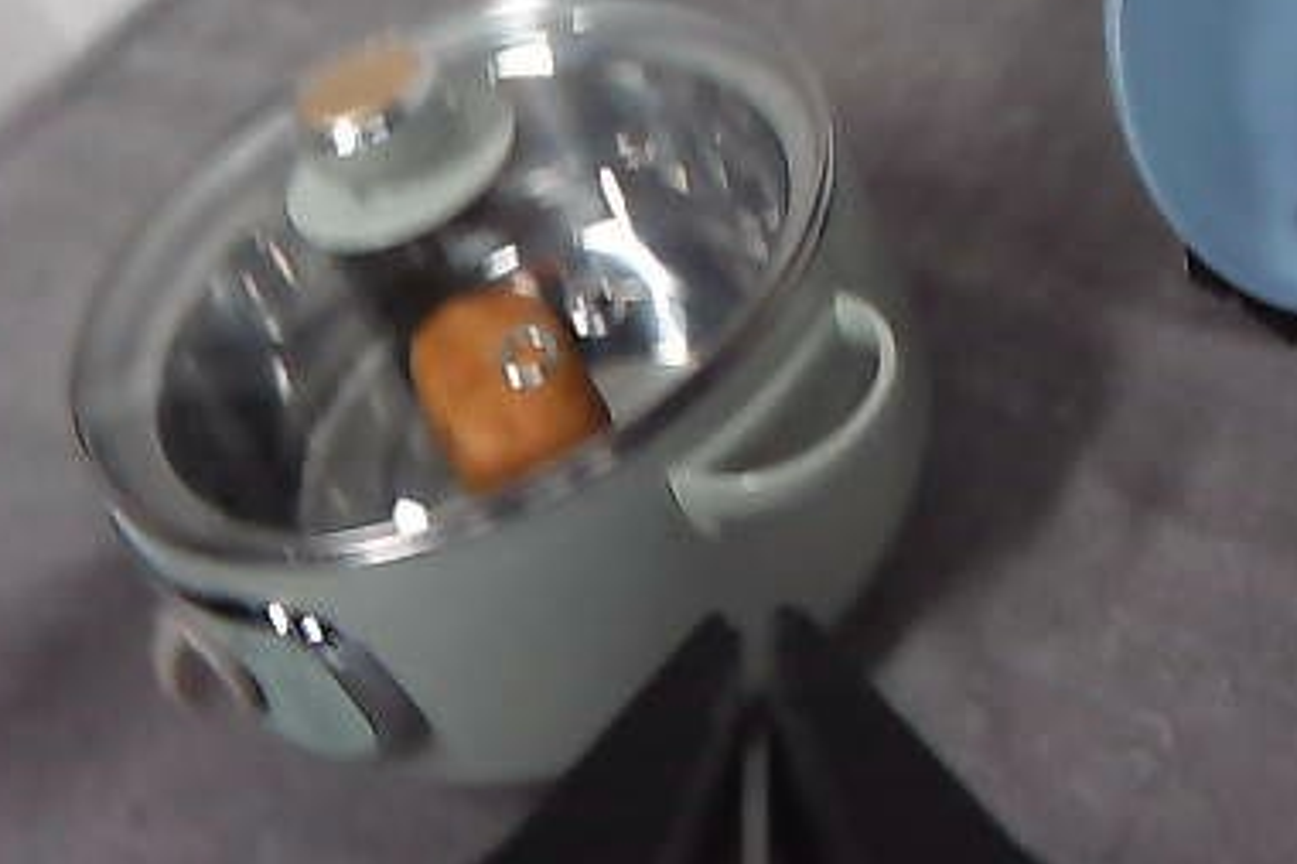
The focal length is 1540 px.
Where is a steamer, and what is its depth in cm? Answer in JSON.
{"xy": [513, 401], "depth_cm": 46.7}
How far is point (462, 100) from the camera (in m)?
0.441
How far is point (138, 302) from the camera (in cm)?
49.6
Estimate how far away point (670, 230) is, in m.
0.539
